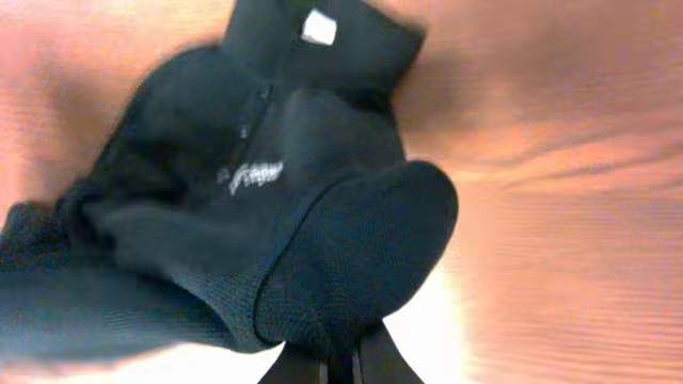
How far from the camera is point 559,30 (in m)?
0.283

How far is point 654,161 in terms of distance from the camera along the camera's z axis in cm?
26.6

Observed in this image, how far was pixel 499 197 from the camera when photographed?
29.1 centimetres

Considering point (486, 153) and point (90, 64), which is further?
point (90, 64)

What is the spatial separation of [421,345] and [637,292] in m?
0.174

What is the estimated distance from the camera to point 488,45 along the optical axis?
29.6cm

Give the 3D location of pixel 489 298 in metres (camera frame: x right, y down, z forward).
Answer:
(0.128, 0.091, 0.292)

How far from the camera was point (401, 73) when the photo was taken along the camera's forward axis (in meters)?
0.312

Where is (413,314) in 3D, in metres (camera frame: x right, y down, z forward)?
(0.067, 0.110, 0.306)

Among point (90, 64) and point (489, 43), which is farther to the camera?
point (90, 64)

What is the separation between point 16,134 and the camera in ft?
1.369

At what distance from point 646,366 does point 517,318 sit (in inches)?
3.73

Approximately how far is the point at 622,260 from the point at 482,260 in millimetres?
104

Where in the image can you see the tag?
(317, 27)

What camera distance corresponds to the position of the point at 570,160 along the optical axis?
0.917 feet

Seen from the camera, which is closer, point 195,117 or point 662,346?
point 662,346

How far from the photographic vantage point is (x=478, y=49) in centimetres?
29.7
